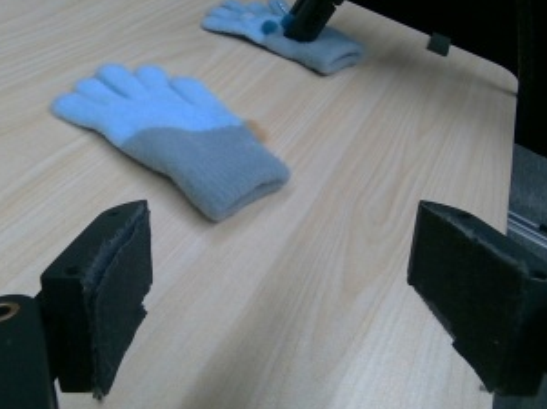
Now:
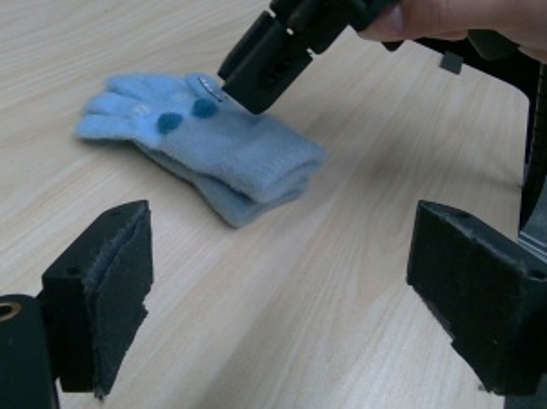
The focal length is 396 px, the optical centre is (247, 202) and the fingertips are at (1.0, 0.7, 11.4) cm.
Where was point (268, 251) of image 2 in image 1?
[248, 246]
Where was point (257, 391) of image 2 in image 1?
[237, 394]
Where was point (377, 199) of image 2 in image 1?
[362, 187]
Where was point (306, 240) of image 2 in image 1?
[288, 233]
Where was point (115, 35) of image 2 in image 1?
[88, 24]
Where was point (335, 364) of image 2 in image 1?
[319, 362]
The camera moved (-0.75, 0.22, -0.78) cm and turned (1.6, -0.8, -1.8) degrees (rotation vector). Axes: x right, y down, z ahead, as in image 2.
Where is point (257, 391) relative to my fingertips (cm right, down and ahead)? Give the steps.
Match in image 1: (237, 394)
Lens distortion: small
Corrected for the turn = (237, 394) rotated by (-1.6, 0.8, 1.8) degrees = (236, 407)
Disparity in x = 236 - 257 = -21 px
Pixels from centre = 236 - 247 = -11 px
Depth = (focal length * move right - pixels from centre * move ahead) / disparity = (396 * (-0.75) - (-11) * (-0.78)) / (-21) = (-297 - 8.58) / (-21) = -305.58 / (-21) = 14.6 cm
Right of the camera = (x - centre x) * depth / focal length = (257 - 247) * 14.6 / 396 = 0.4 cm
Down from the camera = (y - centre y) * depth / focal length = (391 - 202) * 14.6 / 396 = 7.0 cm
Offset = (right, down, depth) - fingertips = (0.4, 7.0, 14.6) - (1.0, 0.7, 11.4) = (-0.6, 6.3, 3.2) cm
If I closed now, would that point be between the fingertips? no
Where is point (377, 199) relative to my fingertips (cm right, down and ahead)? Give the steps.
Match in image 1: (362, 187)
Lens distortion: small
Corrected for the turn = (362, 187) rotated by (-1.6, 0.8, 1.8) degrees = (368, 202)
Disparity in x = 368 - 377 = -9 px, too small to triangulate
Estimated depth ~ 23.8 cm
Right of the camera = (x - centre x) * depth / focal length = (377 - 247) * 23.8 / 396 = 7.8 cm
Down from the camera = (y - centre y) * depth / focal length = (199 - 202) * 23.8 / 396 = -0.2 cm
Offset = (right, down, depth) - fingertips = (7.8, -0.2, 23.8) - (1.0, 0.7, 11.4) = (6.8, -0.9, 12.4) cm
If I closed now, would that point be between the fingertips? no
